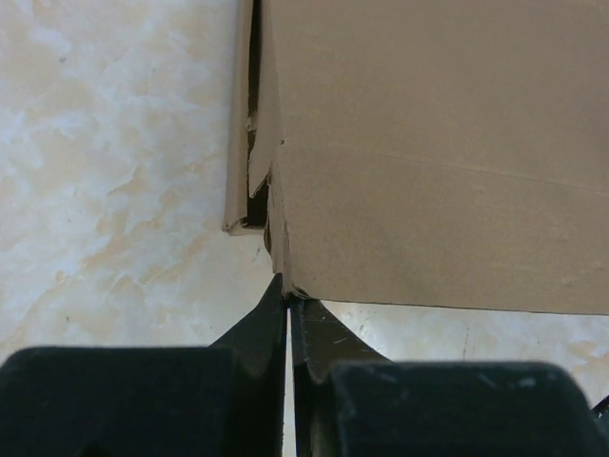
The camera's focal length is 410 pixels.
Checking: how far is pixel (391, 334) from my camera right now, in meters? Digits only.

0.295

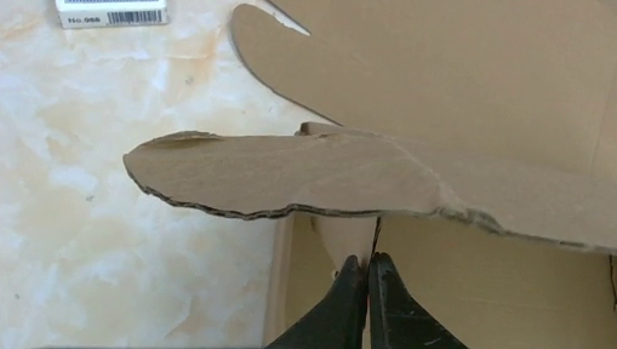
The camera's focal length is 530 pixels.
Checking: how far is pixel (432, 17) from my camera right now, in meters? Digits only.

0.431

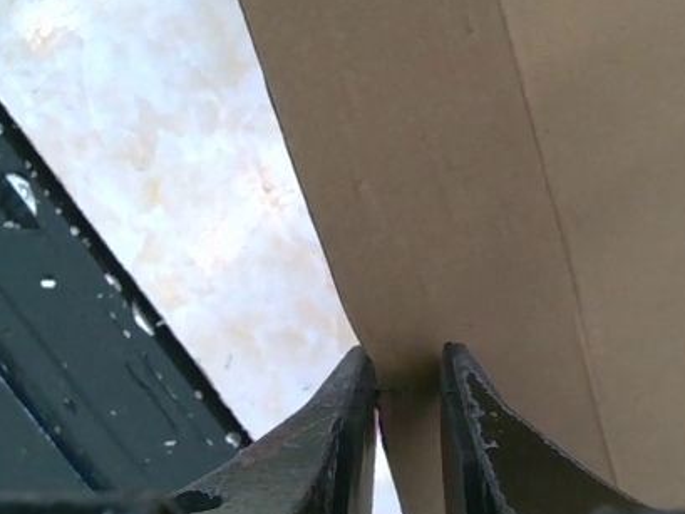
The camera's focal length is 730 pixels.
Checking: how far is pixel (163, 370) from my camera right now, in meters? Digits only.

0.292

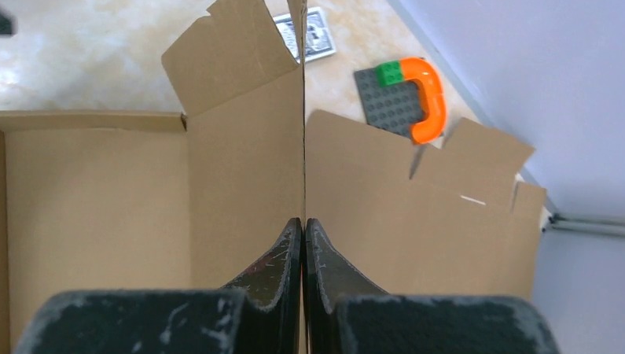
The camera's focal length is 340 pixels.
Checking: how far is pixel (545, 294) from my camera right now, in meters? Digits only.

0.617

